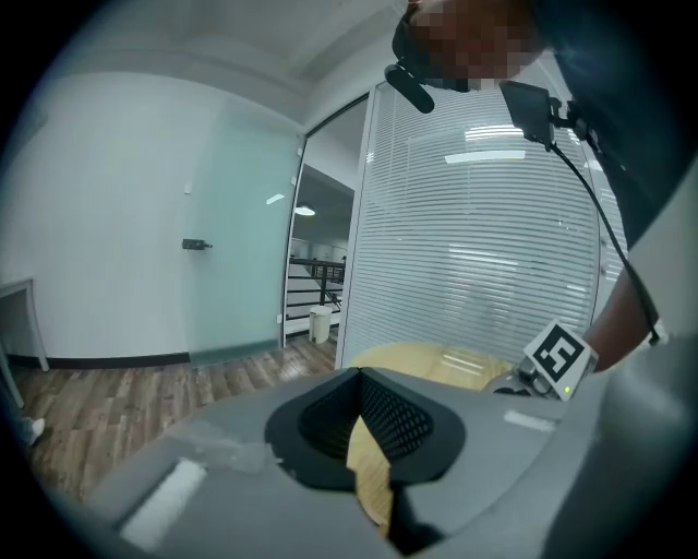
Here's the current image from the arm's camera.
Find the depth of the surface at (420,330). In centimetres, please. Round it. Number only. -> 66
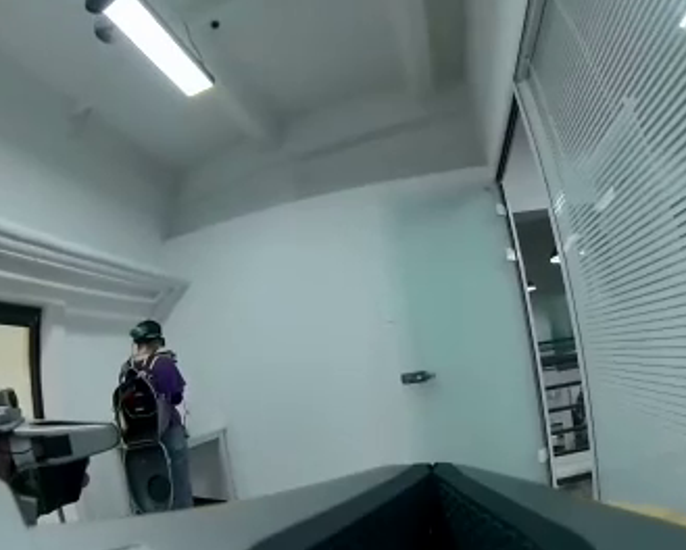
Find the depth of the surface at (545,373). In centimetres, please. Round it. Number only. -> 180
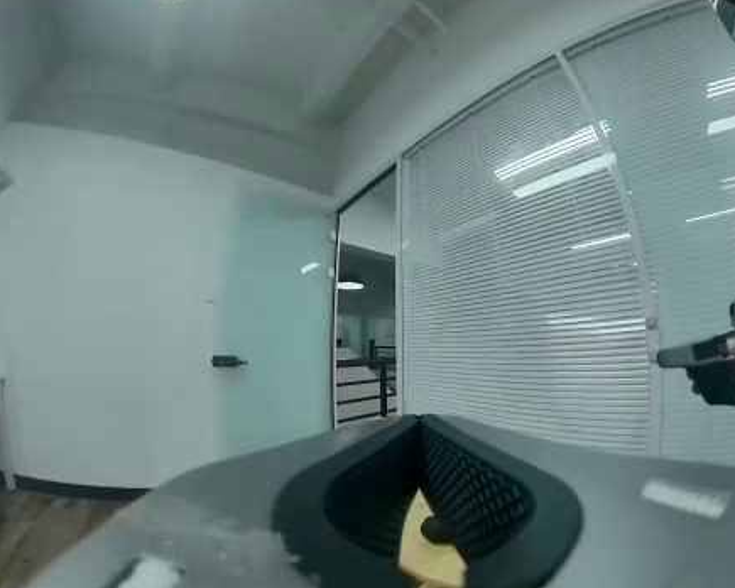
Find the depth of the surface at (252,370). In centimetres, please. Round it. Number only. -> 172
